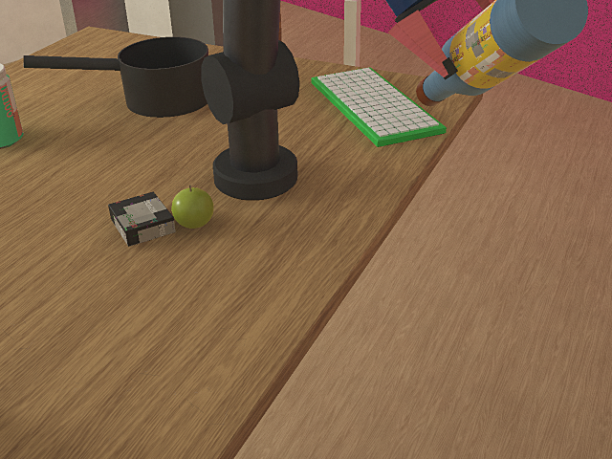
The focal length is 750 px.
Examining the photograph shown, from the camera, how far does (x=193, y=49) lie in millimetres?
1466

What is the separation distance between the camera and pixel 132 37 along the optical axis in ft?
5.76

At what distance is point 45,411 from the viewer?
2.576 feet

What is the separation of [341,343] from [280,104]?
3.700 ft

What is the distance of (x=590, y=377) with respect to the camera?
6.491 ft

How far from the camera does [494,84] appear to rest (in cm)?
67.1

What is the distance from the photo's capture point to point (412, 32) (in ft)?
2.16

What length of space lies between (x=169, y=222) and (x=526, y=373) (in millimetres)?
1275

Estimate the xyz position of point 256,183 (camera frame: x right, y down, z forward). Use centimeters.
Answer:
(-7.3, -6.9, 111.4)

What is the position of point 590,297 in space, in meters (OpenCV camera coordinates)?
(0.836, 0.201, 2.247)

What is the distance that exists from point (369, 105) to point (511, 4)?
31.49 inches

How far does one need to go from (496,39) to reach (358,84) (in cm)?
86.2

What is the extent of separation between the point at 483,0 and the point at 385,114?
64.8cm

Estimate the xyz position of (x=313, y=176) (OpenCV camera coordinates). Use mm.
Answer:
(11, -84, 1191)

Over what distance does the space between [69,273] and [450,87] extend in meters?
0.57

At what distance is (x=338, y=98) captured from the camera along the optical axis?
4.602ft

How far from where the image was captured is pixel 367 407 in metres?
1.90

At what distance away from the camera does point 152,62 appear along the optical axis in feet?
4.88
